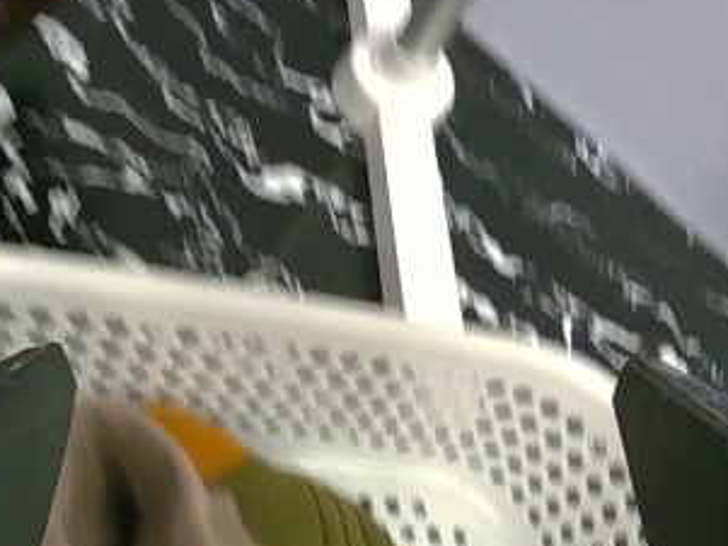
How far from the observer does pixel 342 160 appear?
46.6 cm

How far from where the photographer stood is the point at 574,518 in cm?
37.0

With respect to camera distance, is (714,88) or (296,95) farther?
(714,88)

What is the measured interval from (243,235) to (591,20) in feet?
0.912

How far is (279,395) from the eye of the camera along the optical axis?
343 mm

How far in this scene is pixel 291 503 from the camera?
338 mm

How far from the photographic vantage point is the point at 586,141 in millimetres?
550

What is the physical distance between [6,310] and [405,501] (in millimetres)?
177

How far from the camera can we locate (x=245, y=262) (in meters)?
0.416

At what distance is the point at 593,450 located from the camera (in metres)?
0.358

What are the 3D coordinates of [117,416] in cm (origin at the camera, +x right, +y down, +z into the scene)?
(-7.3, 4.3, 28.0)

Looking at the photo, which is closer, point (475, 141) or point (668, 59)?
point (475, 141)

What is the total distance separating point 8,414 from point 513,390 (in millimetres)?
249

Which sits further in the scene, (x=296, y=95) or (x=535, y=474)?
(x=296, y=95)

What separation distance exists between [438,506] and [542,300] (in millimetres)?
132

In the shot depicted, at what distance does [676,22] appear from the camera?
1.780ft

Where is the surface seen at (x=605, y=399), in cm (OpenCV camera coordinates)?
(8.9, 4.7, 34.7)

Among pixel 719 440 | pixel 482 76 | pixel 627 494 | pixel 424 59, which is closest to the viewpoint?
pixel 719 440

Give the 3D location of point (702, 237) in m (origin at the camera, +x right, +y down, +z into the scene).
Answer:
(0.197, -0.020, 0.548)

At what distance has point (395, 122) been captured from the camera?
46.4cm

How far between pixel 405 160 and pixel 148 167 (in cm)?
12.1

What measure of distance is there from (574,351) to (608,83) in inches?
8.05

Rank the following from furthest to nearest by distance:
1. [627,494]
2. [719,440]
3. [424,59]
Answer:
[424,59]
[627,494]
[719,440]
